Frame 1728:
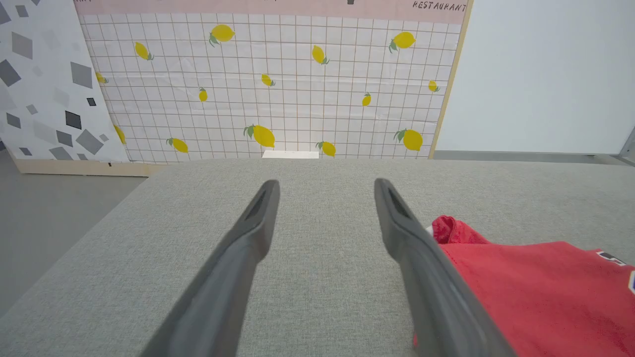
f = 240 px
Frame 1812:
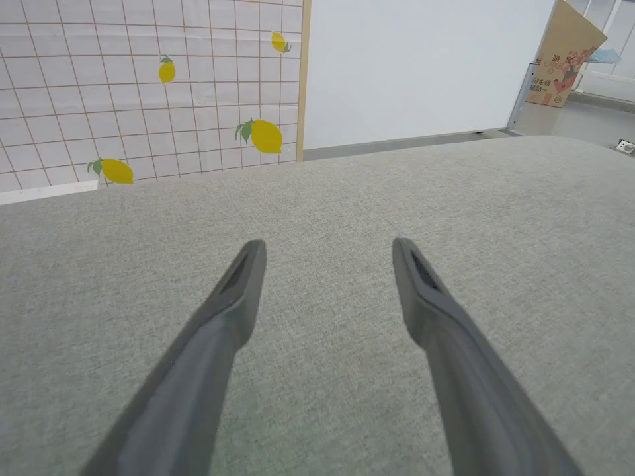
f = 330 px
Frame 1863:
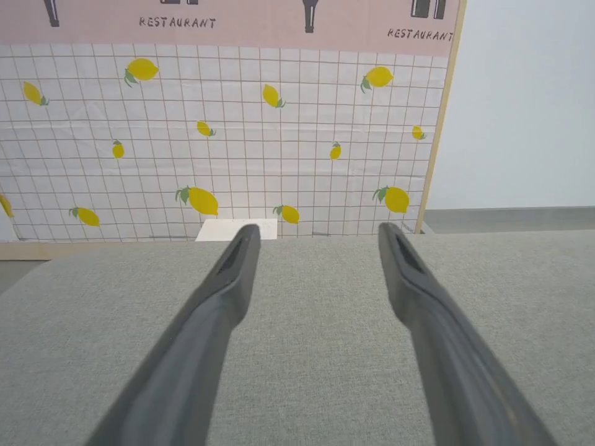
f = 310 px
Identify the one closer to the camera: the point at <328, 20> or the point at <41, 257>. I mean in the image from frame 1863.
The point at <328, 20>.

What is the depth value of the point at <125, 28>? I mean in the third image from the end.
75.3 cm.

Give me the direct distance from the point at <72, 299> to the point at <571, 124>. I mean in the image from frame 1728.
173.6 cm.

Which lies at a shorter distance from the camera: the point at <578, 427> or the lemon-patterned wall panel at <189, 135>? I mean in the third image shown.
The point at <578, 427>.

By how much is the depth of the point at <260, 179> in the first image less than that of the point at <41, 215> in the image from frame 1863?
51.1 cm.

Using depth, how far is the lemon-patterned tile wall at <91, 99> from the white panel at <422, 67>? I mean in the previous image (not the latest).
99.1 cm.

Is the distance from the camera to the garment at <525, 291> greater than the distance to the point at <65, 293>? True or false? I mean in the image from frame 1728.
False.

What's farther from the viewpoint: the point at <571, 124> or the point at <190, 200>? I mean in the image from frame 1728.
The point at <571, 124>.

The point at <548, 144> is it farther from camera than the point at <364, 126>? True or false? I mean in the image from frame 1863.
True.

